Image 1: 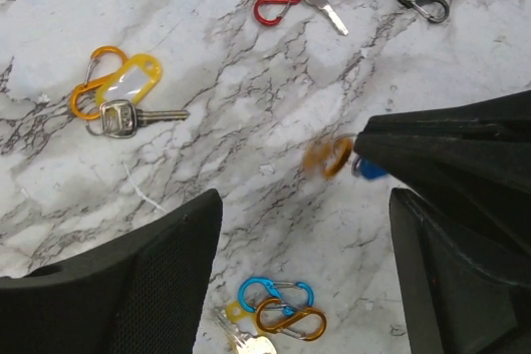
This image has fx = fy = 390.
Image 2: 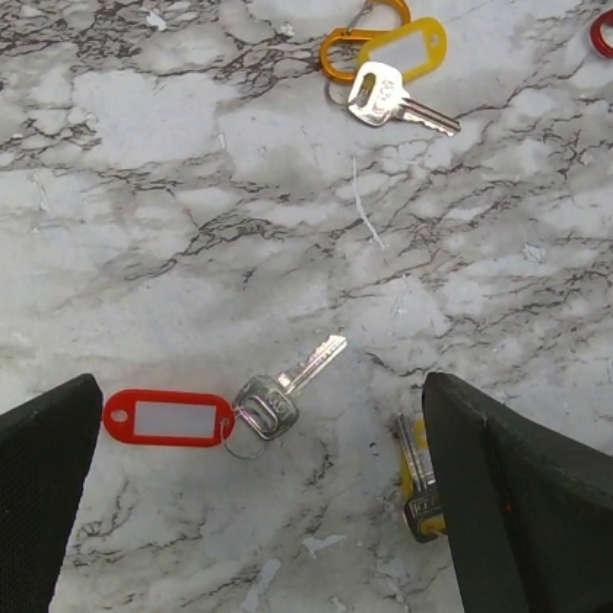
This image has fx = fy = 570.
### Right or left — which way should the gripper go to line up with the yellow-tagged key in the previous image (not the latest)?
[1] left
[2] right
[1]

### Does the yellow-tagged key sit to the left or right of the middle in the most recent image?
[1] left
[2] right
[2]

